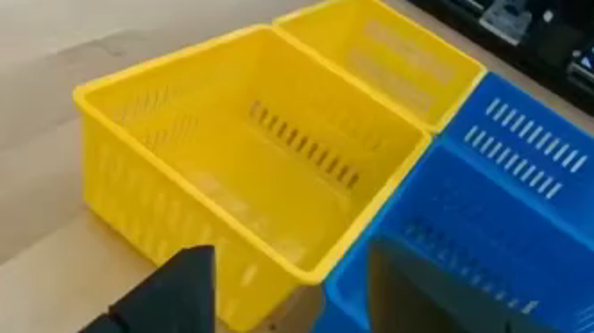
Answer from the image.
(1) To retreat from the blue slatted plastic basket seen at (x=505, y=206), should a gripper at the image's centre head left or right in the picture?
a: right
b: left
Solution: b
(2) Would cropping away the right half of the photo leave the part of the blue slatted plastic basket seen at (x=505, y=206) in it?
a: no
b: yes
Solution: a
